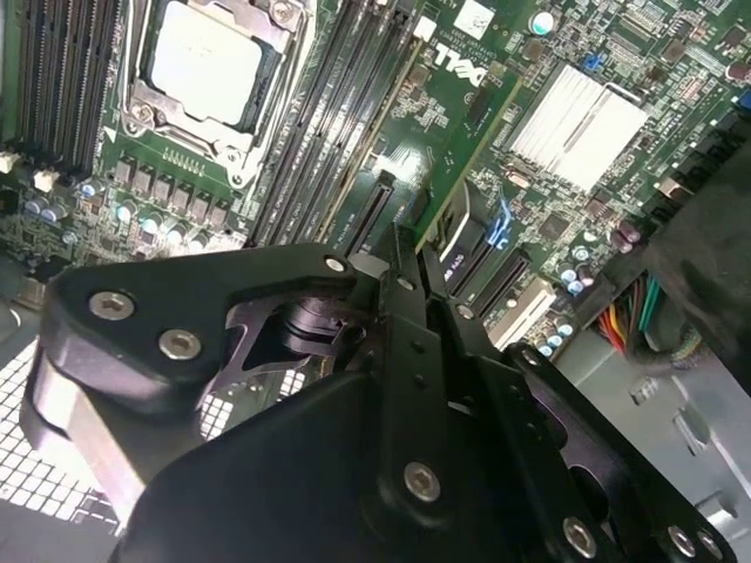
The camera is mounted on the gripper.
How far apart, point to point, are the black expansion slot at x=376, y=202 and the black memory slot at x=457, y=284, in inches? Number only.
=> 2.5
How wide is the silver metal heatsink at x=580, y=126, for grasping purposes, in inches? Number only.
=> 1.7
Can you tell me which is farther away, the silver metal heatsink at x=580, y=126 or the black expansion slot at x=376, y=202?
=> black expansion slot
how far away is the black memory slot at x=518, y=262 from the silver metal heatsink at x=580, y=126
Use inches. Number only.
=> 2.8
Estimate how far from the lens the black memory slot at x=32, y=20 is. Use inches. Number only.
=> 8.0
